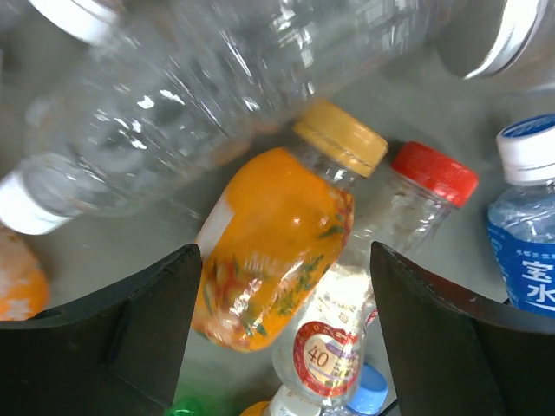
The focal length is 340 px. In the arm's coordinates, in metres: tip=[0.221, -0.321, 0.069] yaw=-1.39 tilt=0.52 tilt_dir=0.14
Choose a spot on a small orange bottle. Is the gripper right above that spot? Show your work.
Small orange bottle: pixel (276, 230)
Where the gripper would land: (284, 252)
Gap right in the image ≈ -0.003 m
Gap up in the image ≈ 0.016 m
Image right, in the arm's axes = (cos(yaw), sin(yaw)) = (cos(-1.39), sin(-1.39)) = (0.180, -0.984)
Image up, in the arm's axes = (-sin(yaw), cos(yaw)) = (0.984, 0.180)
Move = gap right * image right + gap up * image up = -0.003 * (0.180, -0.984) + 0.016 * (0.984, 0.180) = (0.015, 0.006) m
New position = tip + move = (0.221, -0.321) + (0.015, 0.006) = (0.236, -0.315) m
Distance to move = sqrt(0.015^2 + 0.006^2) = 0.016 m
Lined up (within 0.02 m)? 0.016 < 0.02, so yes
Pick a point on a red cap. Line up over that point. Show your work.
Red cap: pixel (434, 171)
Where the gripper would land: (284, 252)
Gap right in the image ≈ 0.069 m
Gap up in the image ≈ 0.032 m
Image right, in the arm's axes = (cos(yaw), sin(yaw)) = (cos(-1.39), sin(-1.39)) = (0.180, -0.984)
Image up, in the arm's axes = (-sin(yaw), cos(yaw)) = (0.984, 0.180)
Move = gap right * image right + gap up * image up = 0.069 * (0.180, -0.984) + 0.032 * (0.984, 0.180) = (0.044, -0.062) m
New position = tip + move = (0.221, -0.321) + (0.044, -0.062) = (0.265, -0.383) m
Distance to move = sqrt(0.044^2 + (-0.062)^2) = 0.076 m
Lined up already (within 0.02 m)? 0.076 >= 0.02, so no
